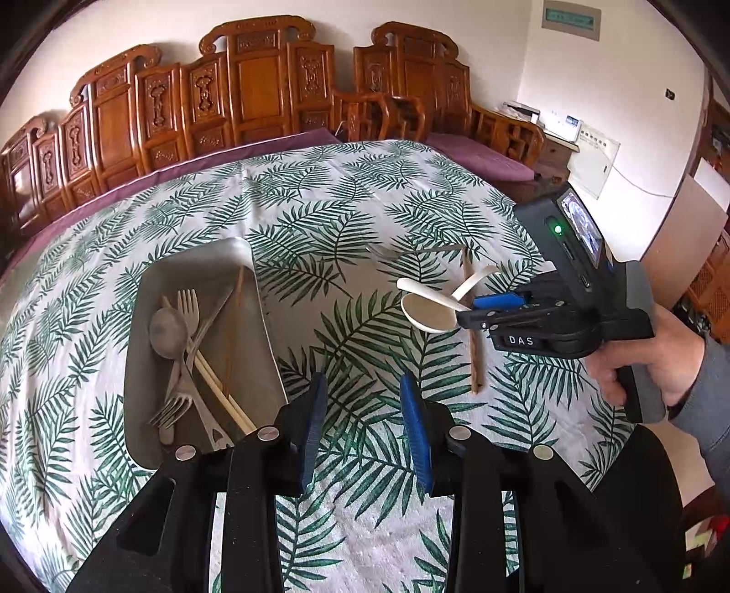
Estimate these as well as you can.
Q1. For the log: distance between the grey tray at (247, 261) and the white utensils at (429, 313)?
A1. Just about 189 millimetres.

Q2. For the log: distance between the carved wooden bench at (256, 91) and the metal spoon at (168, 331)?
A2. Just about 1206 millimetres.

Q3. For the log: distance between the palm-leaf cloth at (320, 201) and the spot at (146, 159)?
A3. Just about 1097 millimetres.

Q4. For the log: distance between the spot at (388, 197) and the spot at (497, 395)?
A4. Just about 348 millimetres.

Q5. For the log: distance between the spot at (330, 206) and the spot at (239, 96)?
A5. Just about 1012 millimetres.

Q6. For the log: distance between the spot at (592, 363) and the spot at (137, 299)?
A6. Just about 370 millimetres.

